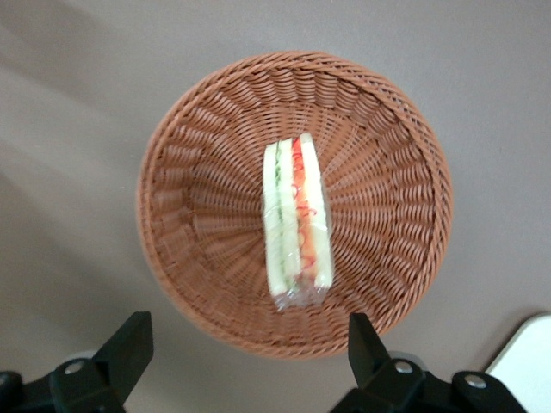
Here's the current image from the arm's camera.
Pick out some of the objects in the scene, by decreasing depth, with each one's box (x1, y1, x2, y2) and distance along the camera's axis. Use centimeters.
1. brown wicker basket: [138, 52, 452, 359], 33.6 cm
2. wrapped sandwich: [263, 133, 333, 310], 24.7 cm

